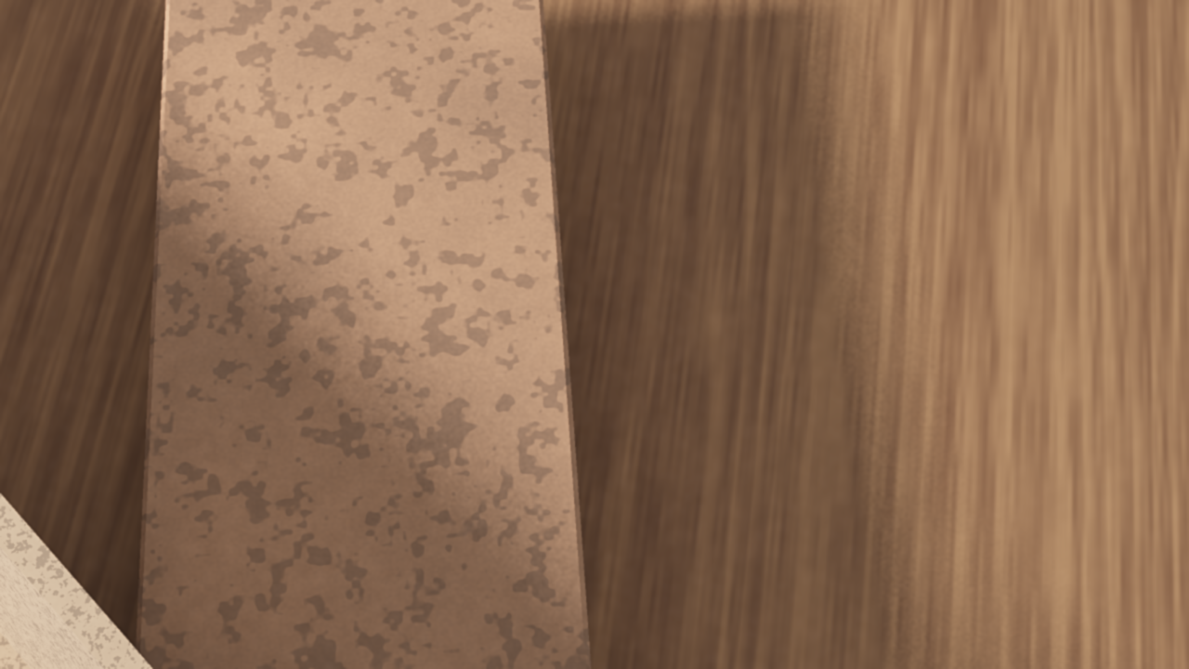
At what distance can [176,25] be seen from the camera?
0.38 metres

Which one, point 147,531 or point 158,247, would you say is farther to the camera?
point 158,247

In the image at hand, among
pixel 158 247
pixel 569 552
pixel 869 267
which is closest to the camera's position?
pixel 569 552

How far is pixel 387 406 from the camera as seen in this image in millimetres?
343

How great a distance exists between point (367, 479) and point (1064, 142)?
0.509 feet

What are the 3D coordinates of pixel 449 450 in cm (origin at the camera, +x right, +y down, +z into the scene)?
(-2.3, 1.8, 33.9)

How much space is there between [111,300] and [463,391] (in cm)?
8.0

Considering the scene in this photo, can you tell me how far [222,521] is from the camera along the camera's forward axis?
1.088ft

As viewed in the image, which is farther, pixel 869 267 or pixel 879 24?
pixel 879 24

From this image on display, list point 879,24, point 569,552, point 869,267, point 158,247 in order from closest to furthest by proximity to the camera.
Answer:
point 569,552 < point 158,247 < point 869,267 < point 879,24

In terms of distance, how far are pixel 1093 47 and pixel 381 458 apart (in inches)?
6.75

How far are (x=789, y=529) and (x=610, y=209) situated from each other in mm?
72

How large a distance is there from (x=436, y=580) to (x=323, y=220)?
6.9 centimetres

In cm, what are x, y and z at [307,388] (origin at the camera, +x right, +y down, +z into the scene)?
(-4.5, 0.9, 34.4)

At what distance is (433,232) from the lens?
360 millimetres

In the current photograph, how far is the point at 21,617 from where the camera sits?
311 mm

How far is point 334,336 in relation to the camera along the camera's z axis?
349 mm

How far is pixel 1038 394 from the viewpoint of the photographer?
0.38m

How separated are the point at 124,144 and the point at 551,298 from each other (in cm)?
10.1

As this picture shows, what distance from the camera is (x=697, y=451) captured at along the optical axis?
37.4 centimetres

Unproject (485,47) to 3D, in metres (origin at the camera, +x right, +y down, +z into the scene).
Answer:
(-0.019, -0.050, 0.381)

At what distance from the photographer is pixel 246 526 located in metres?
0.33

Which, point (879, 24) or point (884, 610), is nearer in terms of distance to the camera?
point (884, 610)
